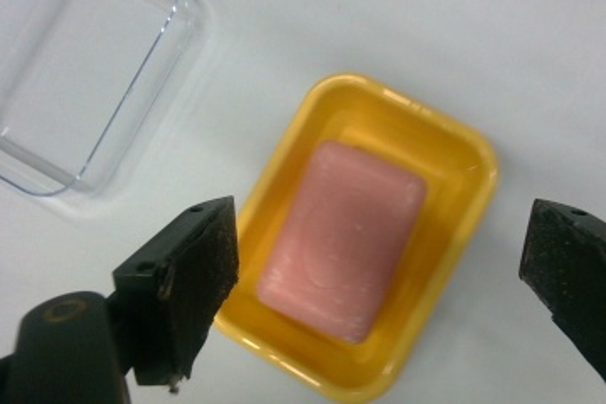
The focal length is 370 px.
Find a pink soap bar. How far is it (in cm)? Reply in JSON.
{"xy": [324, 281], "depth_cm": 14.8}
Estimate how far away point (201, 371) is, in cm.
19.1
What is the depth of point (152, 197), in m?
0.201
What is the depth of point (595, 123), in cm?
18.6
